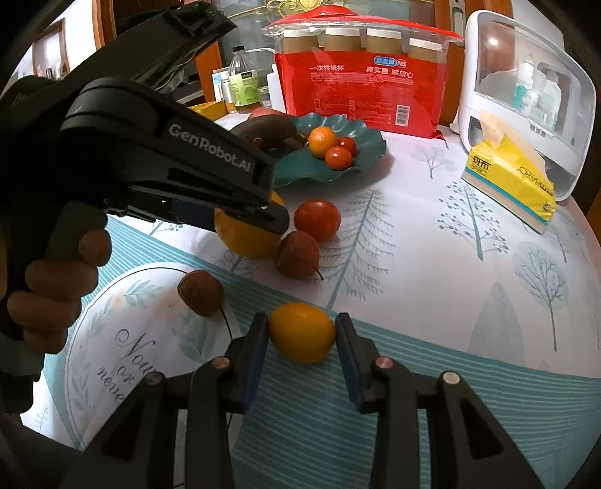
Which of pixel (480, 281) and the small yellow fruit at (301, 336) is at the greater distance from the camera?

Pixel (480, 281).

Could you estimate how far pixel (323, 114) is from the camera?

13.7 inches.

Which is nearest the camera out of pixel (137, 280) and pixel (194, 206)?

Pixel (194, 206).

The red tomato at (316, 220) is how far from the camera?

6.6 inches.

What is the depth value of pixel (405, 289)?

5.9 inches.

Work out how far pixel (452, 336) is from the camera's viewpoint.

4.8 inches.

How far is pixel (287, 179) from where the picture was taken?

9.4 inches.

